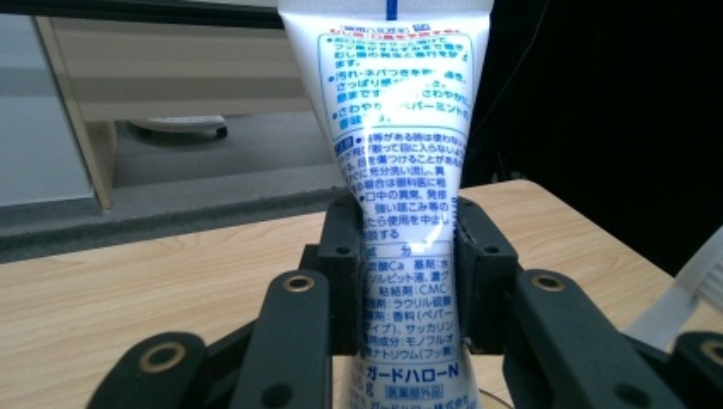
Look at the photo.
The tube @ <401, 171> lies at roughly 91 millimeters from the camera.
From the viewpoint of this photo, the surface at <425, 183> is 91 millimeters away.
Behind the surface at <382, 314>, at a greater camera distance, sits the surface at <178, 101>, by 1045 millimeters.
